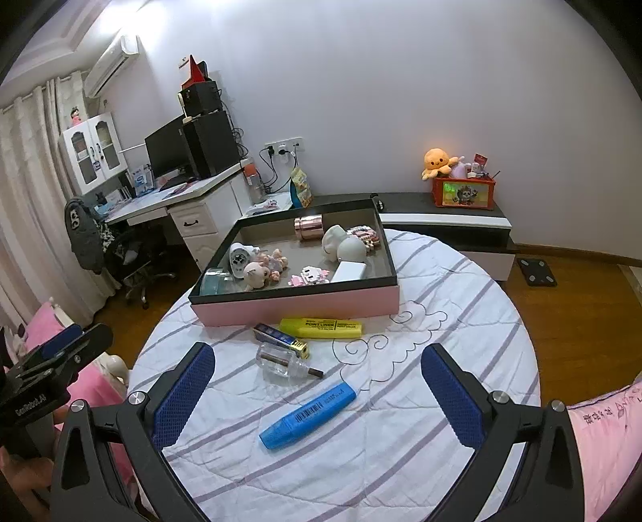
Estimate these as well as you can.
Query: Using top-left origin pixel coordinates, which of the copper-coloured cylinder at pixel column 308, row 227 or the blue highlighter at pixel column 308, row 414 has the maximum vertical coordinate?
Result: The blue highlighter
Query: If an ultrasonic sensor beside the lens pinged both, which echo would return last: the blue highlighter at pixel column 308, row 414 or the white block at pixel column 350, row 272?
Result: The white block
Query: Relative to the blue highlighter at pixel column 308, row 414, does the white block at pixel column 350, row 272 belong to the foreground or the background of the shot?
Result: The background
